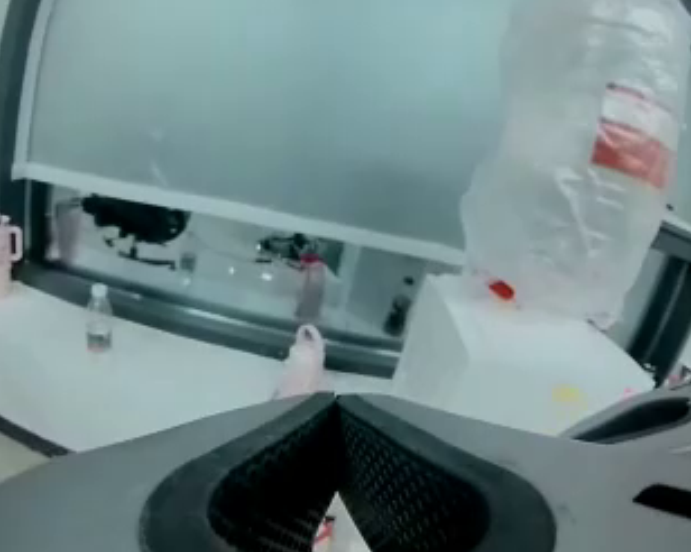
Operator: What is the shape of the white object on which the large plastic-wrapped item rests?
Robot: The white object is box-shaped.
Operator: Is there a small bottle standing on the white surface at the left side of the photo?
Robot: Yes, a small bottle is standing on the white surface at the left.
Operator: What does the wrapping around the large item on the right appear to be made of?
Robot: Clear plastic
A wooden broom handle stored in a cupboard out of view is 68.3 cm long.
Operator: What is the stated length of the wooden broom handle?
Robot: The stated length of the wooden broom handle is 68.3 cm.
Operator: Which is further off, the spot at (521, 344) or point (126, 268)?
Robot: point (126, 268)
